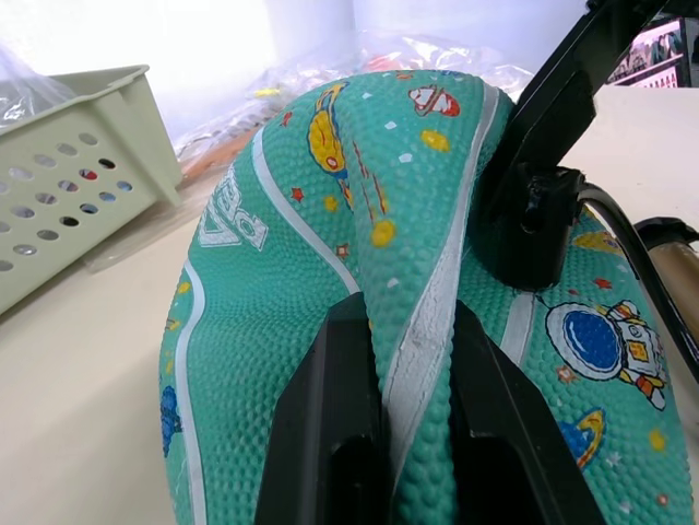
Is point (70,240) nearer to the camera than point (428,151), or the other way round?
point (428,151)
What is the direct line distance between point (285,171) and point (261,289) (centimetres)?
3.5 centimetres
Work out how far point (174,417) is from the camera's viewpoint. Measure in centimetres.
11.2 centimetres
how far between point (70,240) and point (428,151)
Measure in centimetres.
33.8 centimetres
How distant is point (312,291) from point (649,333) (centimetres)?
8.5 centimetres
